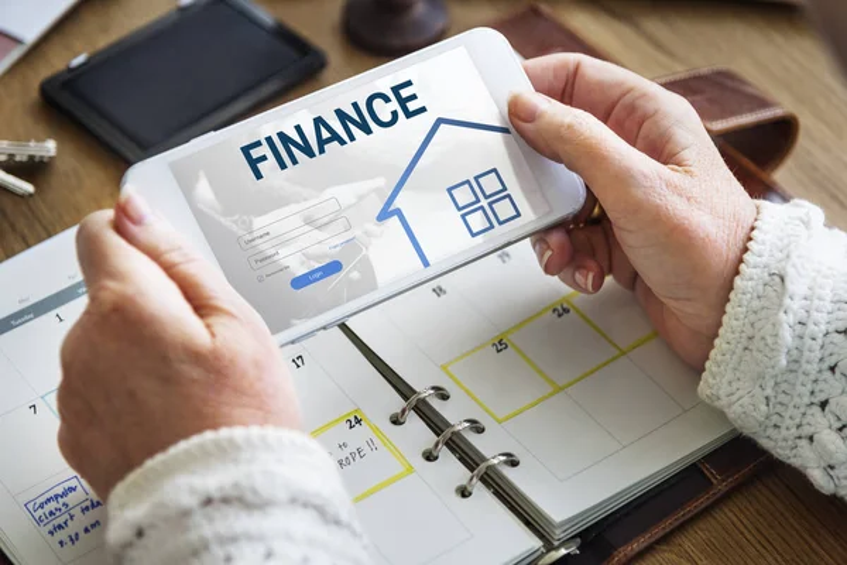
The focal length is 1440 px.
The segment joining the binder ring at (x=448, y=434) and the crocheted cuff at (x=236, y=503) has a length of 12 centimetres.
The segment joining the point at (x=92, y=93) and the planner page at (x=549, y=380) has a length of 27 centimetres.
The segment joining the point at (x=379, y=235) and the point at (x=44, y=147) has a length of 19 centimetres.
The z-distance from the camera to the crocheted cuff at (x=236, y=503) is 48 centimetres.
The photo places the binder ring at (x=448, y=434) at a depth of 57 centimetres.
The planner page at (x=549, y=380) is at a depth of 60 centimetres.
